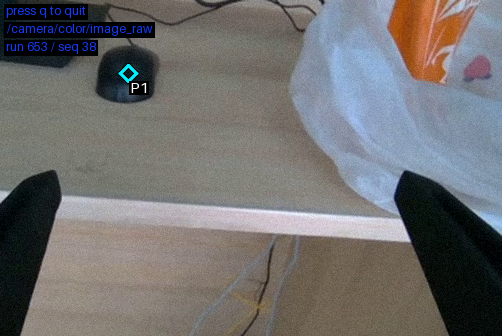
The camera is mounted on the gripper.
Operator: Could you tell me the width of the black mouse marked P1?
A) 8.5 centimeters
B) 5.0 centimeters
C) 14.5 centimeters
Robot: B
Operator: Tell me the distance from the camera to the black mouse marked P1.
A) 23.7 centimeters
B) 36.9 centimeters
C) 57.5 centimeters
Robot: B
